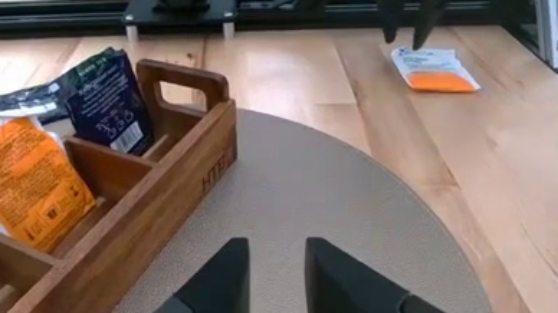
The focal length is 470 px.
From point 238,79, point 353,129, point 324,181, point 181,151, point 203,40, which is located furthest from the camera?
point 203,40

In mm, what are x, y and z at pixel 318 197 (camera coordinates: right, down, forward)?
(25, 27, 307)

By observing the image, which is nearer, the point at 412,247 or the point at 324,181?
the point at 412,247

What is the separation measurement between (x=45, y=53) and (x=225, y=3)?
0.20 meters

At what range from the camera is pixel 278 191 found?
1.014 feet

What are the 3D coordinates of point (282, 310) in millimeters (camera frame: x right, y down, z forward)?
(2, 79, 237)

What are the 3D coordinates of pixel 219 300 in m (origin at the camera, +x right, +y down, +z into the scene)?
(-0.009, 0.023, 0.071)

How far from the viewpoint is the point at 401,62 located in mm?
462

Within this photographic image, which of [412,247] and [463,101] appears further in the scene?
[463,101]

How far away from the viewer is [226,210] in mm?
293

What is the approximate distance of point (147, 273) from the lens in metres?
0.25

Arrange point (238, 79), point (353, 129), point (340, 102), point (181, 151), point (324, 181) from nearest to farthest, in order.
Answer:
point (181, 151) → point (324, 181) → point (353, 129) → point (340, 102) → point (238, 79)

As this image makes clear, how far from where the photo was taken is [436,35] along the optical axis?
527mm

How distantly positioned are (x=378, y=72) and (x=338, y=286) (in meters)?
0.40

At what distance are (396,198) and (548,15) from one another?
0.980ft

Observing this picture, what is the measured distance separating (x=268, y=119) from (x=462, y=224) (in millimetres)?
165

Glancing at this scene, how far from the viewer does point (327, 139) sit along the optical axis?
35.9 centimetres

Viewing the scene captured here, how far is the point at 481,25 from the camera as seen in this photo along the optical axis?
1.813ft

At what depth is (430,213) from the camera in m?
0.30

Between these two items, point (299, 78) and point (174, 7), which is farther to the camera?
point (174, 7)

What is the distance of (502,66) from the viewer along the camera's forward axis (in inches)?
18.53

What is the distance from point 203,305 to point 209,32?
48.4cm

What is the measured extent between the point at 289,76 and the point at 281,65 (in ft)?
0.08
